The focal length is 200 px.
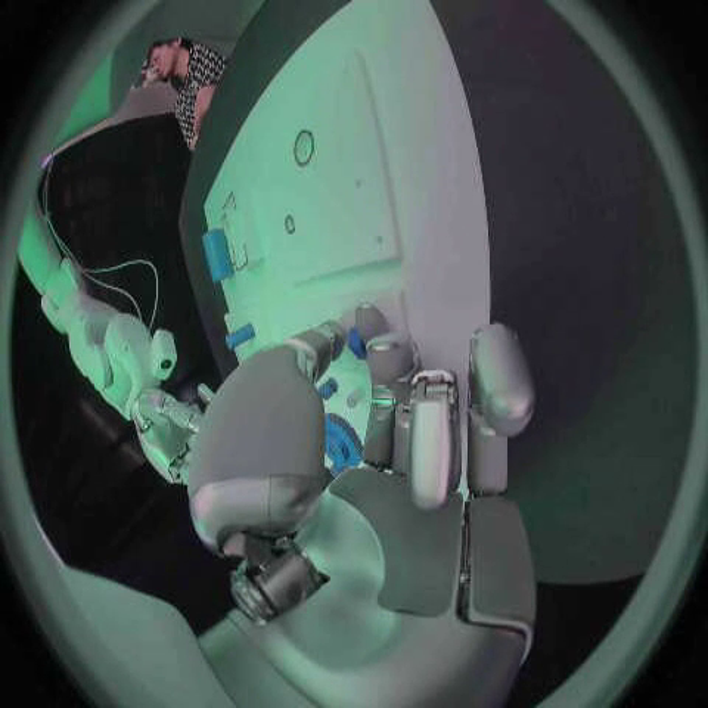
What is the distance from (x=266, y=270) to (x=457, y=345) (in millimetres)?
188

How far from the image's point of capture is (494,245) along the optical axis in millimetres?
84

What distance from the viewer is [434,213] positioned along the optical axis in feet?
0.31

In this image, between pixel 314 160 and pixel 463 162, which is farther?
pixel 314 160

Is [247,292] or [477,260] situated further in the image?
[247,292]

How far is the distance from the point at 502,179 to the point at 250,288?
0.26m

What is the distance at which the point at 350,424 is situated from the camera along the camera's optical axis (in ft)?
0.64

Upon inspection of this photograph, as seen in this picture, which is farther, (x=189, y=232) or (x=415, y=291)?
(x=189, y=232)

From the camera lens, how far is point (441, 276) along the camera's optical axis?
10.4 centimetres

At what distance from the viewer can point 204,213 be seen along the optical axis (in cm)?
27.7

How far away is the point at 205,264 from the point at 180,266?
0.27 meters

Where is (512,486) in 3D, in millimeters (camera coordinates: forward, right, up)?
(119, 126, -85)

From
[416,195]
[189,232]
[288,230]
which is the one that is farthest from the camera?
[189,232]

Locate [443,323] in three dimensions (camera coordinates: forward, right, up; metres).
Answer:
(0.112, 0.052, 0.015)

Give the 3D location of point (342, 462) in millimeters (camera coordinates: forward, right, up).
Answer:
(206, -14, -94)

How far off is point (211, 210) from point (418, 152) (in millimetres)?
323

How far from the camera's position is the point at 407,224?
0.340 feet

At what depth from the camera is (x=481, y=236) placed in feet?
0.28

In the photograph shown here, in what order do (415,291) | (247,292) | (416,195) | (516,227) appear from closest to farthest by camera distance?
(516,227) < (416,195) < (415,291) < (247,292)

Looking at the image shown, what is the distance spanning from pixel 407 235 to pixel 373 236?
0.02 metres

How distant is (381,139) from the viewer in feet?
0.29

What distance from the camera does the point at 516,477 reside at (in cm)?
11.4

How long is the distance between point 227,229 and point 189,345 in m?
0.48
